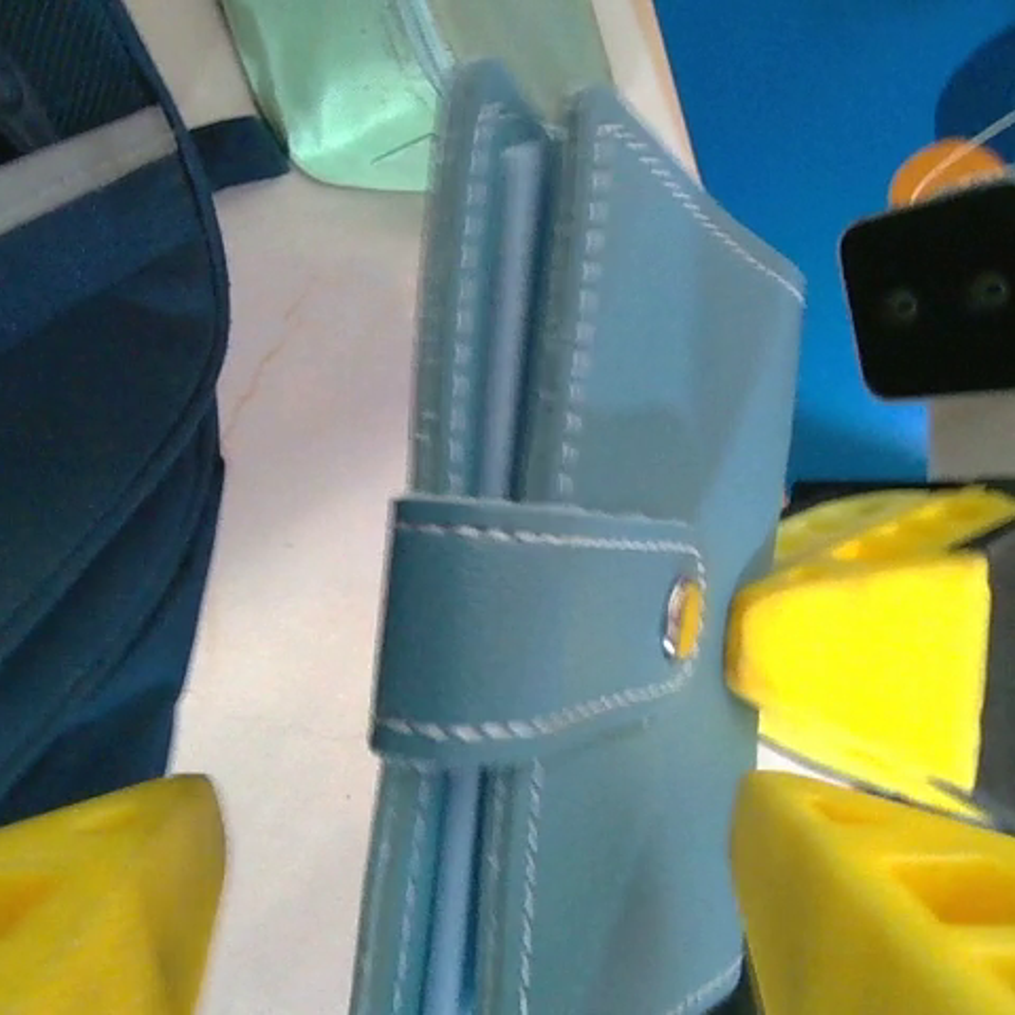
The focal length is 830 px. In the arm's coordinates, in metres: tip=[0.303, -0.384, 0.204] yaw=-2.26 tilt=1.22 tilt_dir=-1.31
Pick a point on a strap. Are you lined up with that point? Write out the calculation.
Strap: pixel (242, 153)
Spot straight below the gripper: (477, 811)
Error right in the image ≈ 0.080 m (as if seen from straight overhead; perspective puts the point's pixel left of the landing spot)
Error up in the image ≈ 0.262 m
Image right, in the arm's axes = (cos(yaw), sin(yaw)) = (cos(-2.26), sin(-2.26)) = (-0.636, -0.772)
Image up, in the arm's axes = (-sin(yaw), cos(yaw)) = (0.772, -0.636)
Move = error right · image right + error up · image up = 0.080 · (-0.636, -0.772) + 0.262 · (0.772, -0.636) = (0.151, -0.228) m
New position = tip + move = (0.303, -0.384) + (0.151, -0.228) = (0.454, -0.612) m
Length of the move = √(0.151² + (-0.228)²) = 0.273 m
Lined up (within 0.02 m)? 0.273 ≥ 0.02, so no
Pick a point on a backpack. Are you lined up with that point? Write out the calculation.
Backpack: pixel (7, 318)
Spot straight below the gripper: (477, 811)
Error right in the image ≈ -0.028 m
Error up in the image ≈ 0.082 m
Image right, in the arm's axes = (cos(yaw), sin(yaw)) = (cos(-2.26), sin(-2.26)) = (-0.636, -0.772)
Image up, in the arm's axes = (-sin(yaw), cos(yaw)) = (0.772, -0.636)
Move = error right · image right + error up · image up = -0.028 · (-0.636, -0.772) + 0.082 · (0.772, -0.636) = (0.081, -0.031) m
New position = tip + move = (0.303, -0.384) + (0.081, -0.031) = (0.384, -0.415) m
Length of the move = √(0.081² + (-0.031)²) = 0.087 m
Lined up (within 0.02 m)? 0.087 ≥ 0.02, so no
